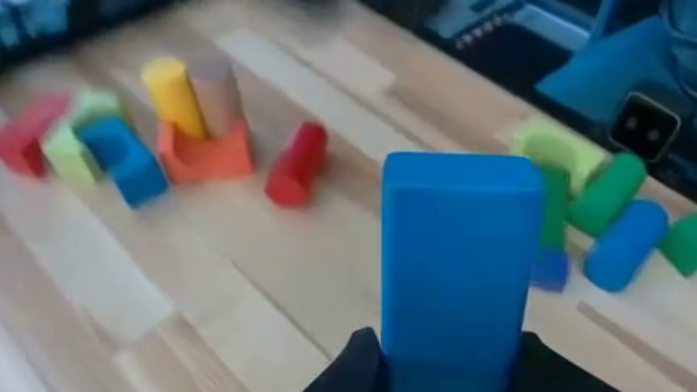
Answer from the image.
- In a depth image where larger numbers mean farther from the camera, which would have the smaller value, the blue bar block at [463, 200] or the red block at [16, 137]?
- The blue bar block
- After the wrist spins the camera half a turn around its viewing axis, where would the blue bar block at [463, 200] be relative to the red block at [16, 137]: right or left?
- Left
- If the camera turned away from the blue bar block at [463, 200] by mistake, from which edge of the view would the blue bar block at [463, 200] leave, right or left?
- Right
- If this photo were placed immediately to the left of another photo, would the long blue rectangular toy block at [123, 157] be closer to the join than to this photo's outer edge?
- No
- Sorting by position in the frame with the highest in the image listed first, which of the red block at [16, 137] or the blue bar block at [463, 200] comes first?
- The red block
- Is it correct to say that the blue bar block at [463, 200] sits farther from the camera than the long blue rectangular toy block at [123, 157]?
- No
